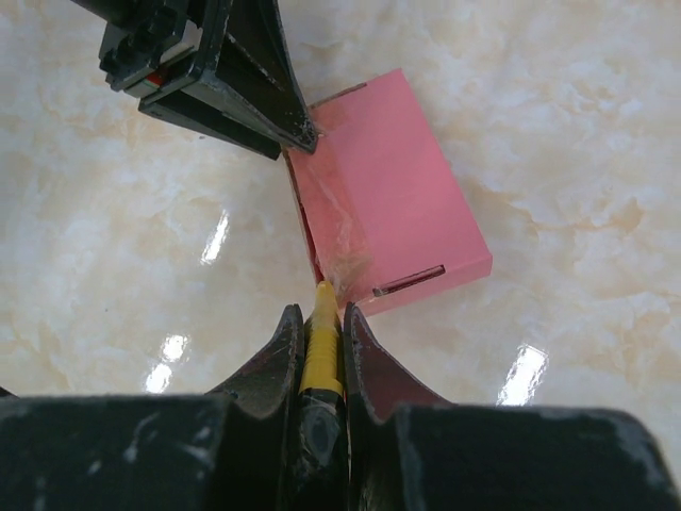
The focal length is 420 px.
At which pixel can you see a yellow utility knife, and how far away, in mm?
[320, 357], 105 mm

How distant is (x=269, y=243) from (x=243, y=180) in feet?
0.153

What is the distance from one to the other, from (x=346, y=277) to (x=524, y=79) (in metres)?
0.168

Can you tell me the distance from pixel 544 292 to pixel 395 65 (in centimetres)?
16.8

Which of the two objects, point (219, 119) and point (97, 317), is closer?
point (219, 119)

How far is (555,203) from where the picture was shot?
24.4 cm

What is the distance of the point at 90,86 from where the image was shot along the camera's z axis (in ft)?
0.995

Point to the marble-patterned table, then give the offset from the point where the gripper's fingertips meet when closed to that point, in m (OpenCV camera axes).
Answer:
(553,106), offset (0.133, -0.112, 0.101)

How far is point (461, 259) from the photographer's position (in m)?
0.195

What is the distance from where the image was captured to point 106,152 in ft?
0.971

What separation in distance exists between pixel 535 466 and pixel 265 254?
24.8cm

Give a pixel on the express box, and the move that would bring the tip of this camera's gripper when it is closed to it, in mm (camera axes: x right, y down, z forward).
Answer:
[388, 192], offset (29, -55, 68)

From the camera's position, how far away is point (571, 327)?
0.776 ft

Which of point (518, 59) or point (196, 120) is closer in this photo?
point (196, 120)

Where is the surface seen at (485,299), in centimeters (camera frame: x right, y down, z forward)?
(8.6, 2.4, 24.5)

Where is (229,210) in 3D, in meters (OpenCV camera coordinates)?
(-0.074, -0.032, 0.277)

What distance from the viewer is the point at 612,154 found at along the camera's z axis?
0.242 metres

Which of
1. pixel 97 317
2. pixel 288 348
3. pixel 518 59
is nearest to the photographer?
pixel 288 348

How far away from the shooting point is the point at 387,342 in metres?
0.252

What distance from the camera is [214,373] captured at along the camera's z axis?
0.268 meters
